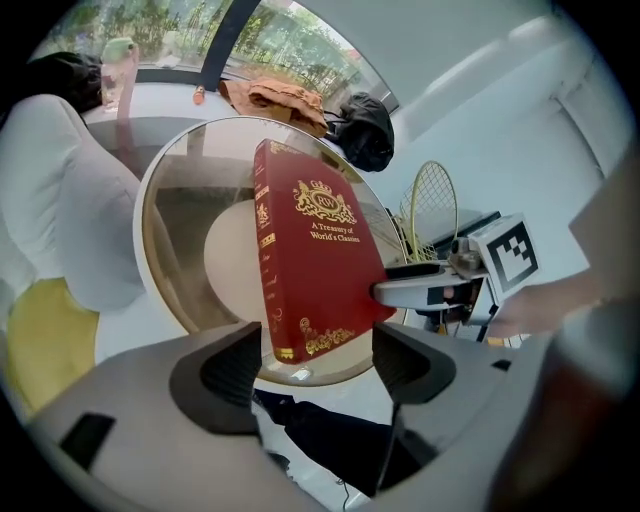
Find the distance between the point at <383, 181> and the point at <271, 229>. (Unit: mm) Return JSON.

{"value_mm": 1100}

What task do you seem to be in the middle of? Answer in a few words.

Picking up or handling a book

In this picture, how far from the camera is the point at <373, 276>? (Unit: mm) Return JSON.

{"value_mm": 194}

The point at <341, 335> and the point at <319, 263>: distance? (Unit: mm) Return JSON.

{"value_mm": 72}

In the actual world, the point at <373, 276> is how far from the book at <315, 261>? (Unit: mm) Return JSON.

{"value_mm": 92}

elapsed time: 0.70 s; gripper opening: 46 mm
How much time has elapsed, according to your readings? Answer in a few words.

0.70 s

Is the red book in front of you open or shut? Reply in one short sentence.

The red book is shut.

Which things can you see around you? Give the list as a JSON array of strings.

["red book", "round glass-topped table", "yellow racket", "black-and-white square marker", "second gripper", "white cushions", "yellow cushion", "orange-brown cloth", "black bag", "window", "plants outside"]

